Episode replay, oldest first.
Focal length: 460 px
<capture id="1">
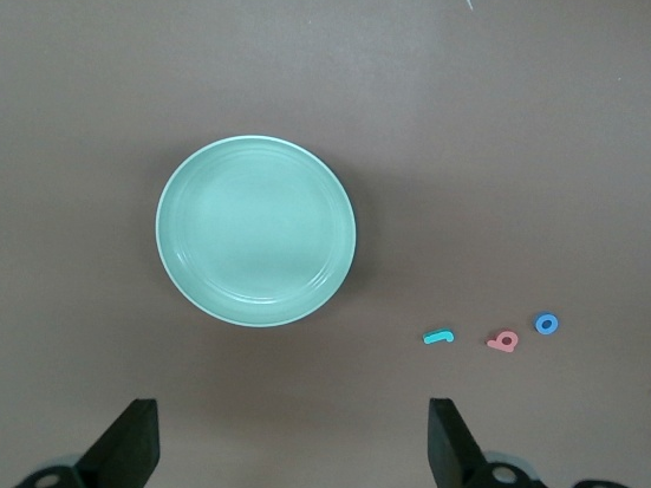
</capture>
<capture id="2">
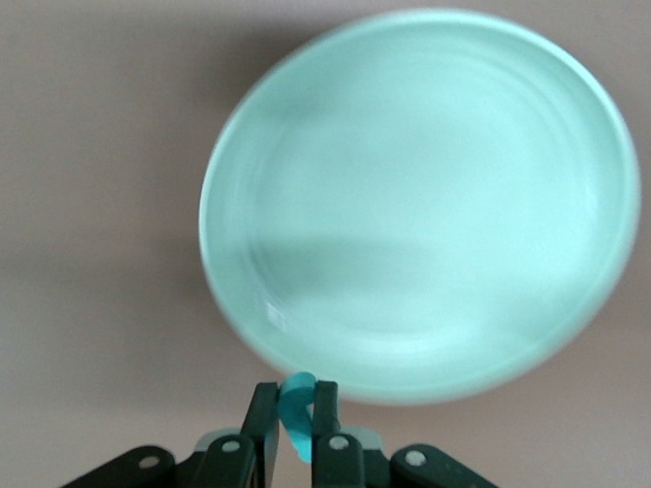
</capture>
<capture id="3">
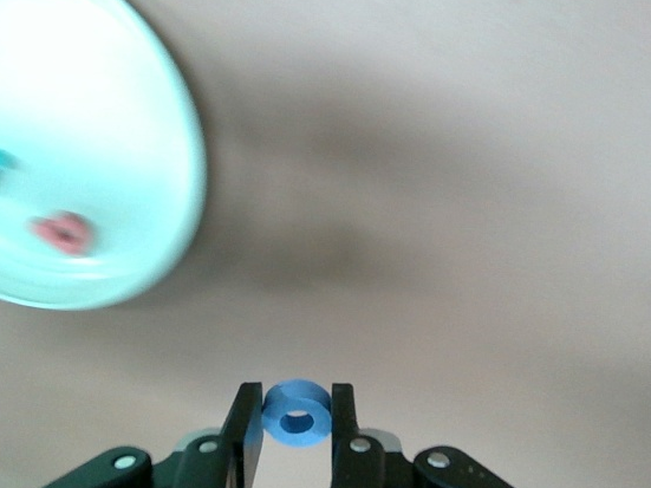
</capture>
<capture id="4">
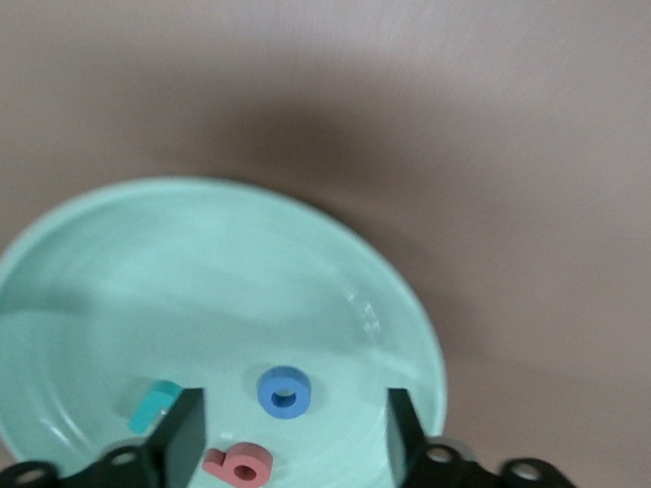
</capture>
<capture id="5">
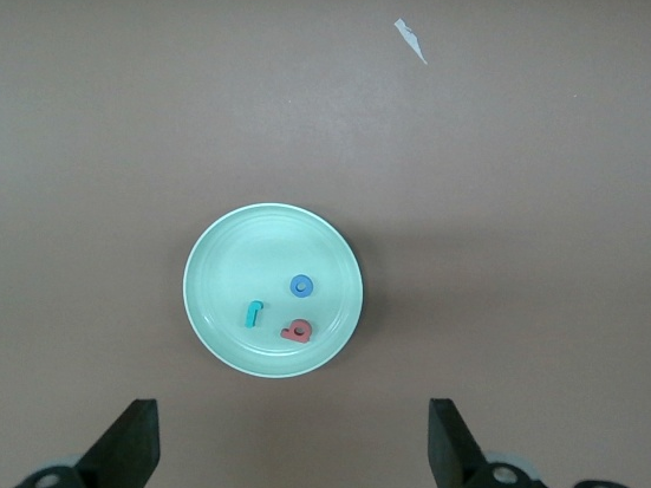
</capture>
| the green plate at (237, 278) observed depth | 52.1 centimetres |
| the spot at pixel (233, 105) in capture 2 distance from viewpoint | 20.7 centimetres |
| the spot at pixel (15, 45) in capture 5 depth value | 49.0 centimetres |
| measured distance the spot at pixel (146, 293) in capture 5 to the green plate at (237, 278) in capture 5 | 11.3 centimetres |
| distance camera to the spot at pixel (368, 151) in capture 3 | 24.9 centimetres |
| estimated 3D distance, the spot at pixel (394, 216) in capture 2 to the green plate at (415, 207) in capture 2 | 1.2 centimetres |
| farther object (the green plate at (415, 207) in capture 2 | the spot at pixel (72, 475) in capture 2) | The spot at pixel (72, 475) in capture 2 |
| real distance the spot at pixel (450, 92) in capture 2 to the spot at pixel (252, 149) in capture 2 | 9.2 centimetres |
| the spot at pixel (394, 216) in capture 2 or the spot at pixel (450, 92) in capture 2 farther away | The spot at pixel (394, 216) in capture 2 |
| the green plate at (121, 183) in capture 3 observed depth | 26.1 centimetres |
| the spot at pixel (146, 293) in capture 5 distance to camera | 53.4 centimetres |
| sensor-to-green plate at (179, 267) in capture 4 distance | 19.5 centimetres |
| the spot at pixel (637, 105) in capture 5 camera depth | 47.6 centimetres |
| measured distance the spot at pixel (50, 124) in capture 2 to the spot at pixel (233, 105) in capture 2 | 8.7 centimetres |
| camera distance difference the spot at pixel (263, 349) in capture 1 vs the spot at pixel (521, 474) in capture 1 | 41.5 centimetres |
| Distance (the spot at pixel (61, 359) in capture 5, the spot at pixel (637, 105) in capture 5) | 71.4 centimetres |
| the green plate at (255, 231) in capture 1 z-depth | 47.3 centimetres |
